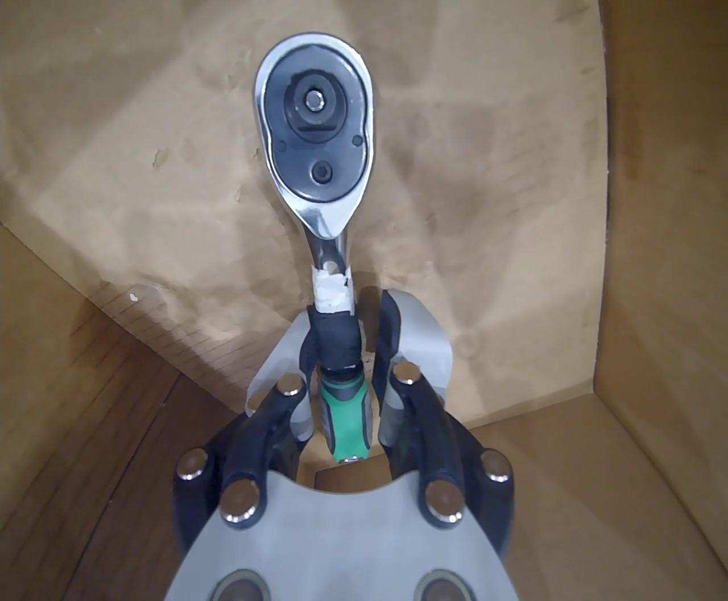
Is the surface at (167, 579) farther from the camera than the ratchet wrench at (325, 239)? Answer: yes
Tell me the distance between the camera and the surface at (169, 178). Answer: 9.2cm
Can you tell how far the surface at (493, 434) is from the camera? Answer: 18.7cm
